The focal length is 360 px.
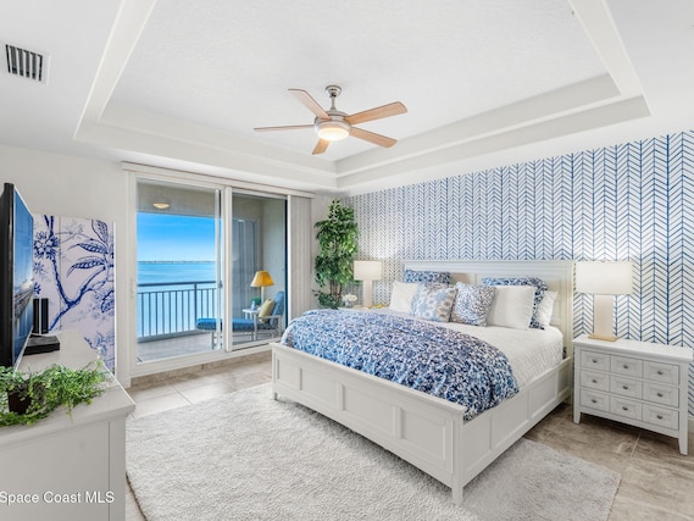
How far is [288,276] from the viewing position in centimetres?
538

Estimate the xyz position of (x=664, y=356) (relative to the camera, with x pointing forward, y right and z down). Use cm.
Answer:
(270, 232, 71)

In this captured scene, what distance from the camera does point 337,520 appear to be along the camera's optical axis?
1946 mm

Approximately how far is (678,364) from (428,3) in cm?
298

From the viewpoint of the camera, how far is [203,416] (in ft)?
10.4

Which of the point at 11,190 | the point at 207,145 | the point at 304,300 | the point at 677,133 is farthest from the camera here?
the point at 304,300

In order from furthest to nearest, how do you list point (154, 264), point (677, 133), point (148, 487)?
point (154, 264) > point (677, 133) > point (148, 487)

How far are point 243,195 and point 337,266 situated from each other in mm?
1707

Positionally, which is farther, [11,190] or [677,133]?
[677,133]

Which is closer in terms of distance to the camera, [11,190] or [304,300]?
[11,190]

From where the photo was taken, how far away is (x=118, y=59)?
2091 mm

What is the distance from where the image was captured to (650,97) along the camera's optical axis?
7.78 ft

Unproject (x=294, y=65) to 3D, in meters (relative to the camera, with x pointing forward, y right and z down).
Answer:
(2.58, -0.38, -1.40)

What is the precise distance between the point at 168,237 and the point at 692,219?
5308mm

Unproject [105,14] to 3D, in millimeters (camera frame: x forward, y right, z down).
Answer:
(1521, -1037, -1056)

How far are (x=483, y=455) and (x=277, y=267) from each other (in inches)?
151

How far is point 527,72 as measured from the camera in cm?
271

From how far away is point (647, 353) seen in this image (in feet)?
9.11

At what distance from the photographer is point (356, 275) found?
17.3 feet

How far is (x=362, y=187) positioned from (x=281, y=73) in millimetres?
2623

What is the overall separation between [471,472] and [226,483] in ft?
4.93

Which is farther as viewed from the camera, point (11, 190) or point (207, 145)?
point (207, 145)

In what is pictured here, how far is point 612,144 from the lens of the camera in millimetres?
3302
